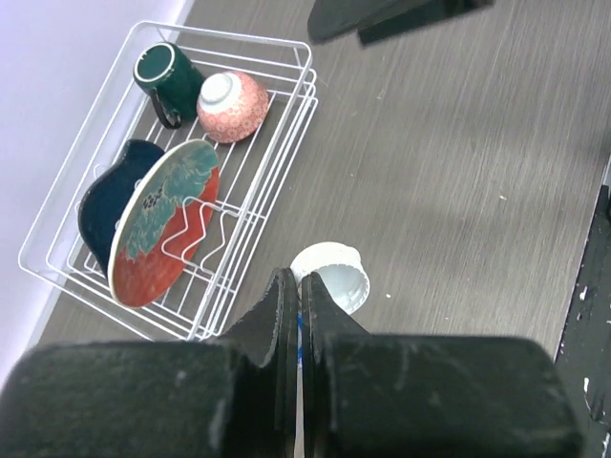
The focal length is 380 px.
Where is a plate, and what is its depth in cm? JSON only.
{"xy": [143, 272], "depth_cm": 45.1}
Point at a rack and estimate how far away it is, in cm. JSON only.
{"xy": [194, 309], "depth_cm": 53.3}
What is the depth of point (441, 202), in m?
0.481
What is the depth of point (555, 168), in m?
0.452
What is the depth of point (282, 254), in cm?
52.6
